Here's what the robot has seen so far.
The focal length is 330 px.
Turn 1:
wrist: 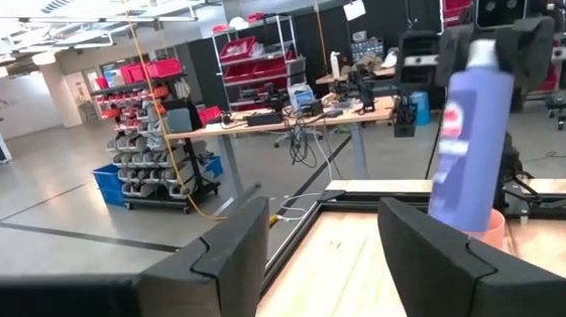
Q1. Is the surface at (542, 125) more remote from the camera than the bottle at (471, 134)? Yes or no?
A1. Yes

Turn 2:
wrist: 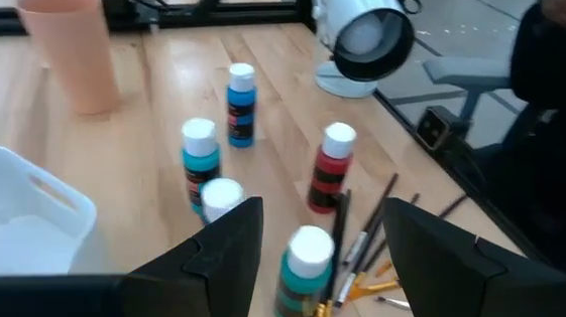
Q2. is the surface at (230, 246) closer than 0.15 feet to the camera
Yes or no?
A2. No

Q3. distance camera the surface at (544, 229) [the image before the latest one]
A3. 1.8 feet

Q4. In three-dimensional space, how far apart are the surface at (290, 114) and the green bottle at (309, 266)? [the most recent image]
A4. 1.0 feet

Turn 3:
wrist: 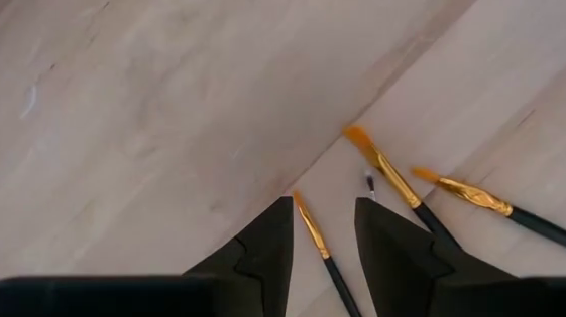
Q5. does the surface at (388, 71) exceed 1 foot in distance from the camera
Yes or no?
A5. No

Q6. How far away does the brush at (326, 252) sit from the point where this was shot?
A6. 0.5 feet

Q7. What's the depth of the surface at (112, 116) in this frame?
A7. 0.4 feet

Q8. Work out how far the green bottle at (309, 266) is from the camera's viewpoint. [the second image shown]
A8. 0.6 feet

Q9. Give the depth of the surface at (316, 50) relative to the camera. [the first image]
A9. 16.0 feet

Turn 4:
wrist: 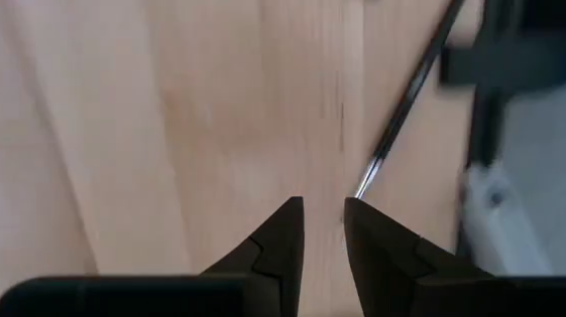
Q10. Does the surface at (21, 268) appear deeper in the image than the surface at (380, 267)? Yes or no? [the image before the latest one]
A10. Yes

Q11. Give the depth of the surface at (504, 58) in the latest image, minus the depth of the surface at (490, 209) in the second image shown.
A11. -0.6 feet

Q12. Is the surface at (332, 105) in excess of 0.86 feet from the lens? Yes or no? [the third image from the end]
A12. Yes

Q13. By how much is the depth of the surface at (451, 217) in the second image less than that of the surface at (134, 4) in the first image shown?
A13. 14.6 feet

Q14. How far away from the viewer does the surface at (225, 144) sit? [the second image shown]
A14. 1.3 feet

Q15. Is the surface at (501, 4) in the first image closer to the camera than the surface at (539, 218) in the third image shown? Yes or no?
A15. No

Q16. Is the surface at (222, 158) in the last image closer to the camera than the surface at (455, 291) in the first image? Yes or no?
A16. No

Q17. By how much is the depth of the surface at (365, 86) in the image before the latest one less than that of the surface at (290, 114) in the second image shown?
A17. 1.1 feet

